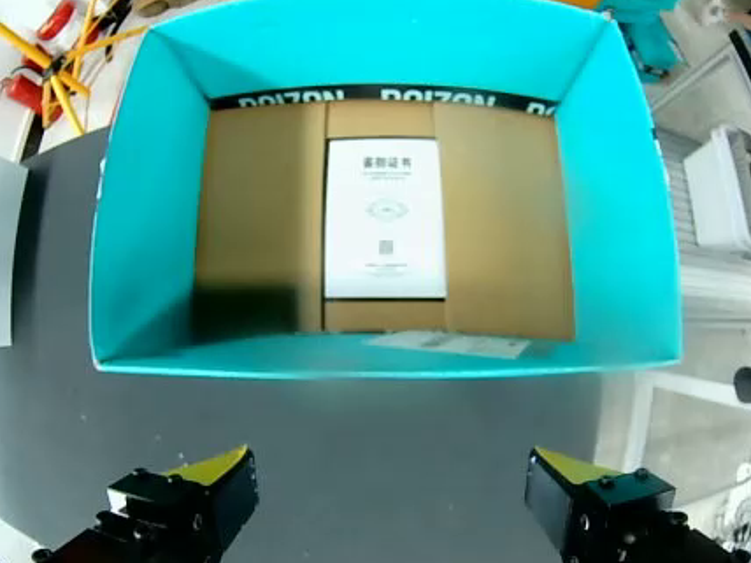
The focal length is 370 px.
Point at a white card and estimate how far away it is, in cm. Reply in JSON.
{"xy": [385, 218], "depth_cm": 34.5}
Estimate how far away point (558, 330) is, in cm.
34.7
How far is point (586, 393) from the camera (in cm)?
35.2
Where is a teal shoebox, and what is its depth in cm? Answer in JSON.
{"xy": [132, 209], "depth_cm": 22.6}
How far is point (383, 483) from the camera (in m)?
0.35
